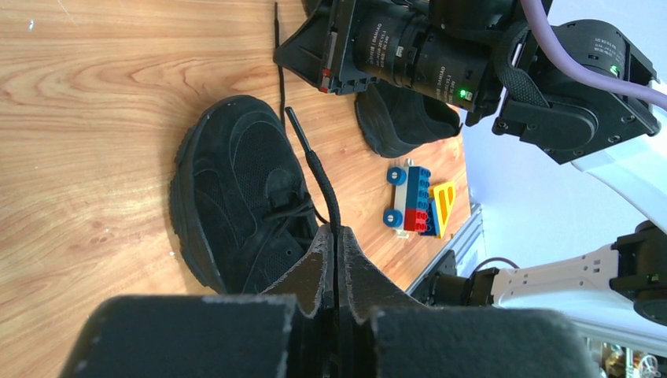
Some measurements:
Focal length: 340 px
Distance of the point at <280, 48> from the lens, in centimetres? 32.8
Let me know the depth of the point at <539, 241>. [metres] 0.806
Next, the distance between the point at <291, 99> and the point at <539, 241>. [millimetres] 721
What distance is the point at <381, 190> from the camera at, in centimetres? 50.7
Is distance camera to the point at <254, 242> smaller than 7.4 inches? no
